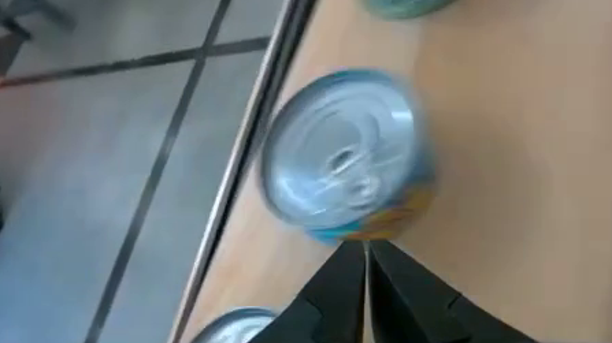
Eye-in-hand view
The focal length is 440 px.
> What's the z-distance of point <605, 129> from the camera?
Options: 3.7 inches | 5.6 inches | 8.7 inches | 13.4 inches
8.7 inches
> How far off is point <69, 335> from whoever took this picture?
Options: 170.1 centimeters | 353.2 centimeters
170.1 centimeters
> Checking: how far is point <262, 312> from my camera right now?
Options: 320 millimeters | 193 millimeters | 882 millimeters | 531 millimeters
193 millimeters
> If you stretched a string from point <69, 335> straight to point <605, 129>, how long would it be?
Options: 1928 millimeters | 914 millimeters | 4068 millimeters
1928 millimeters
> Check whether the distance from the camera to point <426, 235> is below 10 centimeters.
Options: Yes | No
No
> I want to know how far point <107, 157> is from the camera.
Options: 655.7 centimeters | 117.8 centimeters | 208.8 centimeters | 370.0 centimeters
208.8 centimeters
